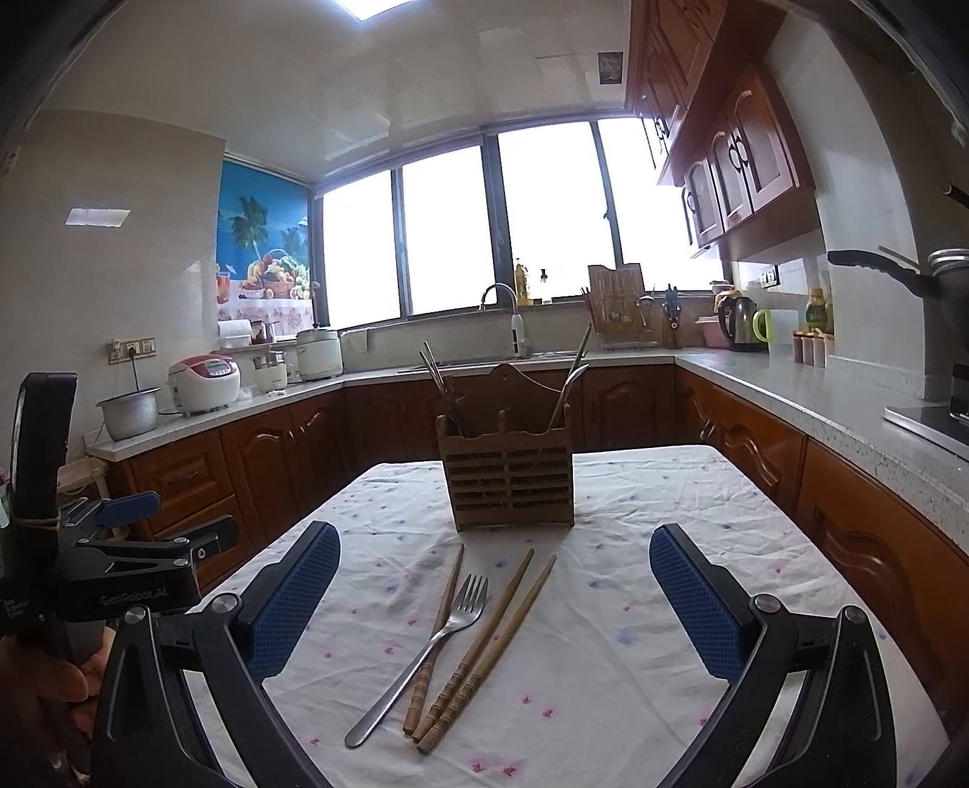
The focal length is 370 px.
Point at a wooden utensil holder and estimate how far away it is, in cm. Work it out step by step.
Position in the image: (502, 477)
Endpoints: (446, 476), (572, 465)
Size in pixels = √((572 − 446)² + (476 − 465)²) = 126 px
Physical size ≈ 13.1 cm
Distance = focal length × physical size / size in pixels = 370 × 13.1 / 126 = 38.5 cm
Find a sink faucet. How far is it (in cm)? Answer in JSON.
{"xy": [519, 346], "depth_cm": 167.2}
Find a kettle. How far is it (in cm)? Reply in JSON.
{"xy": [734, 313], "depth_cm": 113.9}
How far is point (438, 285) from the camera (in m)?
1.951
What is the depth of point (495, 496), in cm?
38.6
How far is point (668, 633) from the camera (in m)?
0.204
